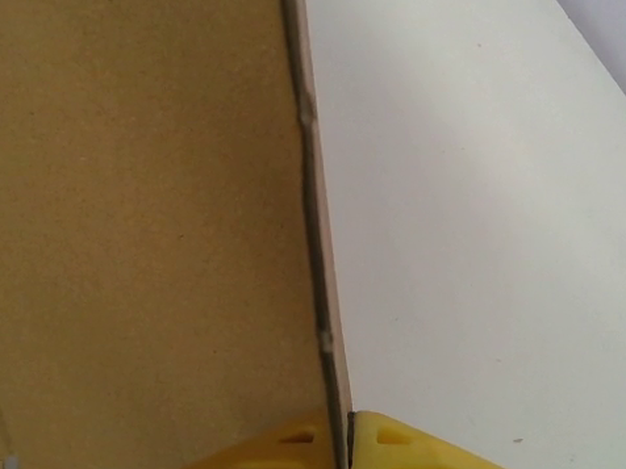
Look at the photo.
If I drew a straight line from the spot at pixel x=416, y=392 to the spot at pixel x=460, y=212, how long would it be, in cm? 10 centimeters
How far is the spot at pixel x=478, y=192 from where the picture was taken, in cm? 27 centimeters
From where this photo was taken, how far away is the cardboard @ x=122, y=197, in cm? 14 centimeters
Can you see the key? no
